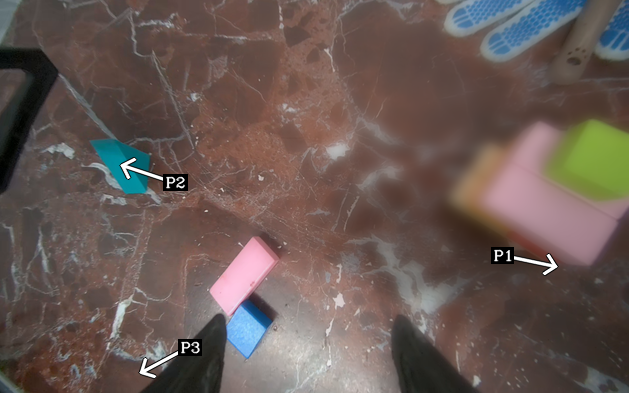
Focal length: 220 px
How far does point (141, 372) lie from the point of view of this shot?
about 8.4 in
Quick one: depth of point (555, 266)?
about 6.4 in
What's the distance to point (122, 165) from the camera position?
about 9.0 in
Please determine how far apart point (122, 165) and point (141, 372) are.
about 7.5 in
